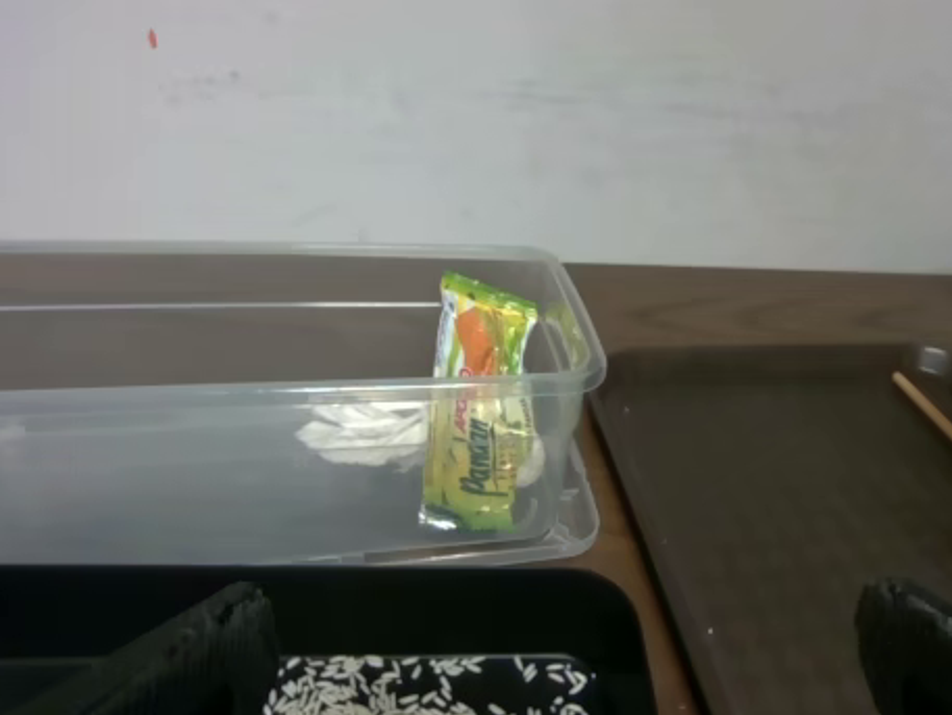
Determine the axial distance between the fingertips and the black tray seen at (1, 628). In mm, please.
~106 mm.
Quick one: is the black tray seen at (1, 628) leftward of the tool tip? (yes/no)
Yes.
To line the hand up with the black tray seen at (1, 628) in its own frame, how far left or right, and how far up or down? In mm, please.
202 mm to the left, then 116 mm down.
